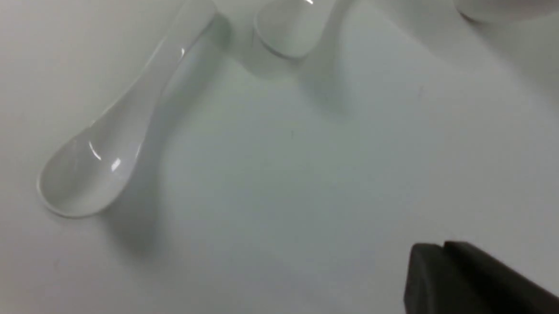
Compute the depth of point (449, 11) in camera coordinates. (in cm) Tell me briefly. The distance from the camera to point (449, 11) is 29.2cm.
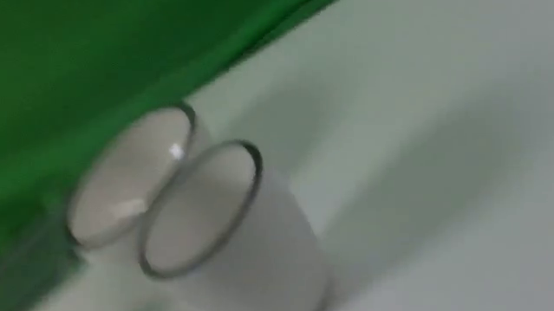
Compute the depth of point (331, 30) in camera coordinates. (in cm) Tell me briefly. The distance from the camera to point (331, 30) is 59.7cm.
